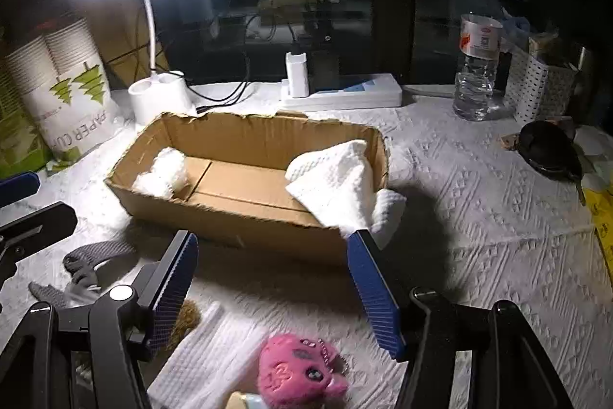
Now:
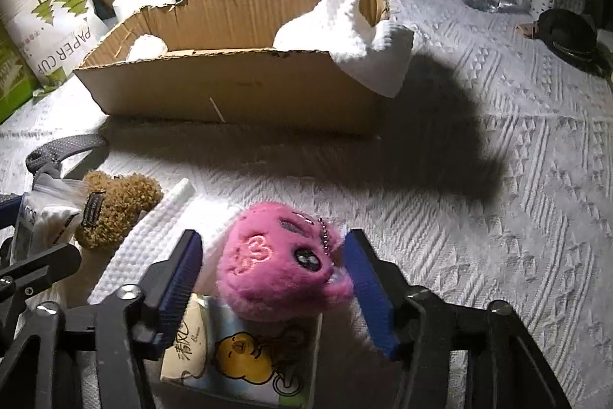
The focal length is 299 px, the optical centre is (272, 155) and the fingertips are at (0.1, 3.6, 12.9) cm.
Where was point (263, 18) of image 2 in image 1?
[277, 145]
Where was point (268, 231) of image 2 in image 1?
[288, 360]
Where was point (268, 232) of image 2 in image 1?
[288, 360]
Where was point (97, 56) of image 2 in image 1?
[123, 164]
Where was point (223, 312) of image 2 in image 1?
[260, 404]
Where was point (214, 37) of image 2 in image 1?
[230, 154]
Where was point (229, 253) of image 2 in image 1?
[264, 376]
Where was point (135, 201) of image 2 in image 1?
[182, 322]
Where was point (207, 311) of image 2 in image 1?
[249, 404]
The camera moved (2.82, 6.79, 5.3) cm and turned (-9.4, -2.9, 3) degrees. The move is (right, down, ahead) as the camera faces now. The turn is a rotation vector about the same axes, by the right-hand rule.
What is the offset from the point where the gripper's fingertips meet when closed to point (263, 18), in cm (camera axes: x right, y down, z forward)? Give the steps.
In image 1: (277, 145)
Lens distortion: too large to triangulate
Depth by eye: about 26.7 cm
Right of the camera: about -0.8 cm
Down from the camera: about -13.2 cm
Offset = (right, down, depth) - fingertips = (-0.8, -13.2, 26.7) - (0.1, 3.6, 12.9) = (-0.9, -16.8, 13.8) cm
Between the fingers? no
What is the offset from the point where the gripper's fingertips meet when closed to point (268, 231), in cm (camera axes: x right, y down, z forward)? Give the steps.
In image 1: (288, 360)
Lens distortion: too large to triangulate
Depth by eye: about 11.4 cm
Right of the camera = (x - centre x) * depth / focal length = (268 - 272) * 11.4 / 299 = -0.2 cm
Down from the camera = (y - centre y) * depth / focal length = (231 - 155) * 11.4 / 299 = 2.9 cm
Offset = (right, down, depth) - fingertips = (-0.2, 2.9, 11.4) - (0.1, 3.6, 12.9) = (-0.3, -0.7, -1.5) cm
Between the fingers? maybe
